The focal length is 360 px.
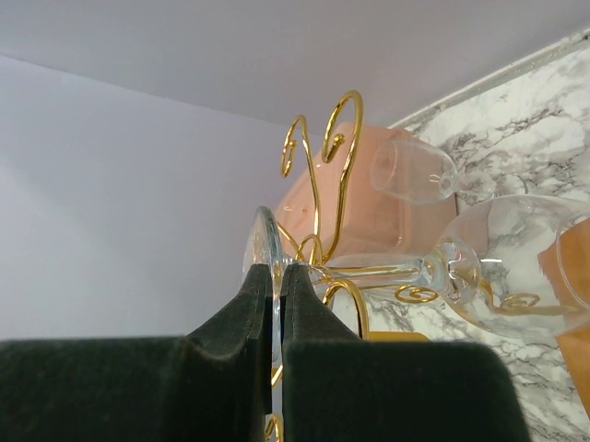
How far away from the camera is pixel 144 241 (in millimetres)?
893

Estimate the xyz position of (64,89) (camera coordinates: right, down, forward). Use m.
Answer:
(-0.560, -0.321, 0.862)

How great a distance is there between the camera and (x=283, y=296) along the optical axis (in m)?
0.10

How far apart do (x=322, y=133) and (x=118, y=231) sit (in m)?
0.59

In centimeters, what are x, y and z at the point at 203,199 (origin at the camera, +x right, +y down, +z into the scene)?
(-24.4, -6.1, 93.8)

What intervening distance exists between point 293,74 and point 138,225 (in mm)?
522

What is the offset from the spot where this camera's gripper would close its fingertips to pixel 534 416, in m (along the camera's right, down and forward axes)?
(0.272, 0.198, 0.252)

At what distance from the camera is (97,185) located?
87.1cm

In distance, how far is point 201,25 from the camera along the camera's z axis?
1.923ft

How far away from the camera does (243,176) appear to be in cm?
97.0

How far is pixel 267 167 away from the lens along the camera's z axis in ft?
3.24

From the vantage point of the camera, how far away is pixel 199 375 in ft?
0.13

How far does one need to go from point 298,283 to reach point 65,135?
955 millimetres

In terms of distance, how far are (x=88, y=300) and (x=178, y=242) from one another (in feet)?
0.81

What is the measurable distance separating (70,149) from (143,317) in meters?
0.44

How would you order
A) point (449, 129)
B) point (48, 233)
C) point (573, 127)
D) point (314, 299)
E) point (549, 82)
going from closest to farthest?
point (314, 299) < point (573, 127) < point (549, 82) < point (449, 129) < point (48, 233)

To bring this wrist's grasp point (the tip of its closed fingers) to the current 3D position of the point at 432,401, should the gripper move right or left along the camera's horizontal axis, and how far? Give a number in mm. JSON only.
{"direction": "right", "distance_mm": 17}

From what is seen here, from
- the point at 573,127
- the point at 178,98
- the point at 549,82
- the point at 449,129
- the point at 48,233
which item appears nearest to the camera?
the point at 573,127

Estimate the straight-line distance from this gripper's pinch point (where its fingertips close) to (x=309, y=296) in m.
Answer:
0.05

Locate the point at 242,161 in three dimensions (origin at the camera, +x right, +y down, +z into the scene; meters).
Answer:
(-0.146, -0.164, 0.971)

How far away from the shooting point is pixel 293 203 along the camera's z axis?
744mm

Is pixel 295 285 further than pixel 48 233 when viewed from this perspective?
No

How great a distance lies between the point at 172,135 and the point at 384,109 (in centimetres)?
53.0

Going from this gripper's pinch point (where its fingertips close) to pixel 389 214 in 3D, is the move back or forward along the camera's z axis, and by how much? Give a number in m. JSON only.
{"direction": "forward", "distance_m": 0.369}

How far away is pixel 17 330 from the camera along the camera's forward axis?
80.2cm

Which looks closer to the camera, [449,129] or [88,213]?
[449,129]
